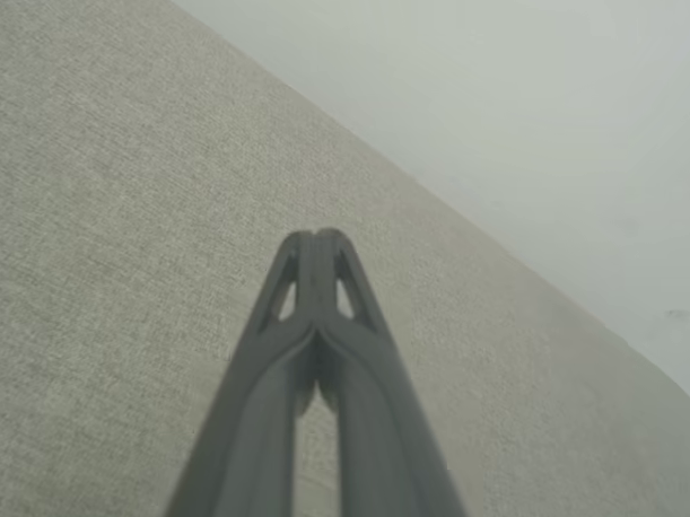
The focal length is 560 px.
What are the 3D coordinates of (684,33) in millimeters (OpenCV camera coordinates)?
(363, -240, 569)

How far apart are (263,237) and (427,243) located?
0.504 feet

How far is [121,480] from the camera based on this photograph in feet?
0.559

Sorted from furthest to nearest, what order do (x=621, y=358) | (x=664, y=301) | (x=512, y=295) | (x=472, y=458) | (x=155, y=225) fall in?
1. (x=664, y=301)
2. (x=621, y=358)
3. (x=512, y=295)
4. (x=472, y=458)
5. (x=155, y=225)

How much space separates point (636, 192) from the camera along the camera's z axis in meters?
0.703

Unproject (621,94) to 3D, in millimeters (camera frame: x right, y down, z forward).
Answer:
(314, -187, 616)

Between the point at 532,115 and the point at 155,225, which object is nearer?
the point at 155,225

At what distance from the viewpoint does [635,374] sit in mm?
506

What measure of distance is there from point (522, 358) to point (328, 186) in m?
0.173

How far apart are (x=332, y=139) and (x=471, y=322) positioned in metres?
0.161

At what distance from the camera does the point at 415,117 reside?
2.076 ft

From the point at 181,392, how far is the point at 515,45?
1.735ft

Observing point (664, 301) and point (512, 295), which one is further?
point (664, 301)

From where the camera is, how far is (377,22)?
0.562 meters

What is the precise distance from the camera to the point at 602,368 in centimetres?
46.4

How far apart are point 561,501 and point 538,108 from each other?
1.483 feet

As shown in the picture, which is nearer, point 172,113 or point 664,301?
point 172,113

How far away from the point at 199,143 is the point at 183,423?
150 mm

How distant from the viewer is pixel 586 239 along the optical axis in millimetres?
753

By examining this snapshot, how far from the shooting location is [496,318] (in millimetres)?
386

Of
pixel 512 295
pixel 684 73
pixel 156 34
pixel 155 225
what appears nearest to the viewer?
pixel 155 225

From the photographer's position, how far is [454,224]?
0.453 meters

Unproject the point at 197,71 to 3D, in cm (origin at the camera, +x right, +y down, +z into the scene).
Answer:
(-9.1, -11.5, 33.1)
